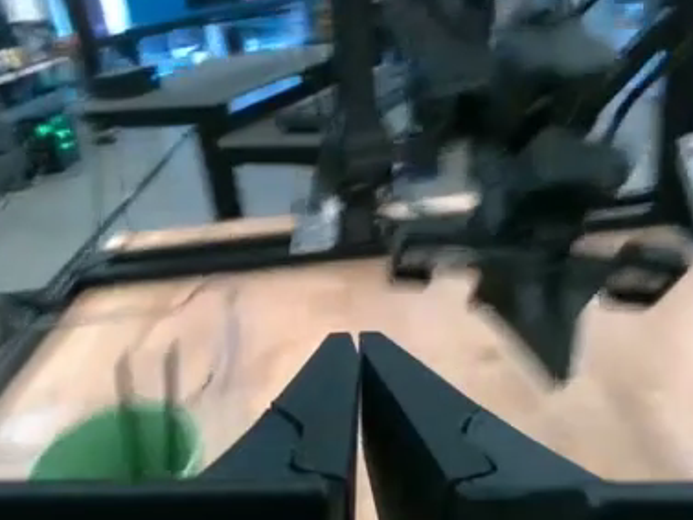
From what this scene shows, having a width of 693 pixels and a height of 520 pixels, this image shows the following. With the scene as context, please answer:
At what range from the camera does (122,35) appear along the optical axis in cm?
111.7

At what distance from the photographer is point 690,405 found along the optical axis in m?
0.454

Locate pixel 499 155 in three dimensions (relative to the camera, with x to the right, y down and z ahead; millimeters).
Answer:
(104, -72, 420)

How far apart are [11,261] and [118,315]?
9.344ft

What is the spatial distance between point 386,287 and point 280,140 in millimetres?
481

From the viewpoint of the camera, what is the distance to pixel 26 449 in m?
0.477

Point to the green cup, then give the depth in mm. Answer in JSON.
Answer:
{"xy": [116, 447], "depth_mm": 315}

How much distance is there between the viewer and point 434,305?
2.009ft

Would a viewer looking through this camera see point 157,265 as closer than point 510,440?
No

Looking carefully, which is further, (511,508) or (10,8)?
(10,8)

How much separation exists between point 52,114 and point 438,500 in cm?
503.9

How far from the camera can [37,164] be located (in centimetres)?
433.9

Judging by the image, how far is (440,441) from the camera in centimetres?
6.7

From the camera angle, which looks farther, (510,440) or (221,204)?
(221,204)

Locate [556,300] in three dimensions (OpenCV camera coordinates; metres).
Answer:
(0.122, 0.024, 0.360)

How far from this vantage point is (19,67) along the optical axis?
4329 millimetres

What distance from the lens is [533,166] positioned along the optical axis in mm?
367

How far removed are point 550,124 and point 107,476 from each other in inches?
13.24
